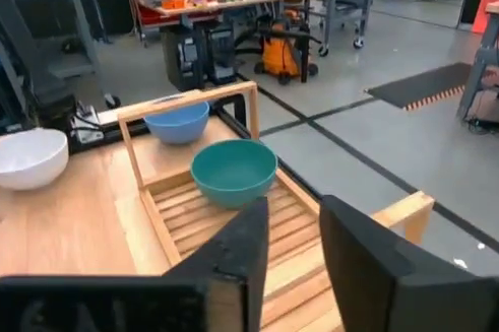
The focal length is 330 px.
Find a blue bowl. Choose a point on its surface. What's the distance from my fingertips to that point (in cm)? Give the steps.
Where the fingertips would meet: at (292, 208), depth ≈ 10.9 cm
Blue bowl: at (185, 129), depth ≈ 71.3 cm
Ahead = object depth − fingertip depth = 71.3 − 10.9 = 60.4 cm
Right of the fingertips ≈ -17.3 cm
Down from the fingertips ≈ -6.9 cm
Straight-line distance = √(ahead² + right² + down²) = √(60.4² + (-17.3)² + (-6.9)²) = 63.2 cm
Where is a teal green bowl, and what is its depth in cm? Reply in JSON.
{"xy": [235, 164], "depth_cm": 62.1}
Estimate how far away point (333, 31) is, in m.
4.630
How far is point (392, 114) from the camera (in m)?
2.601
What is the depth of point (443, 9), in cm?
562.8
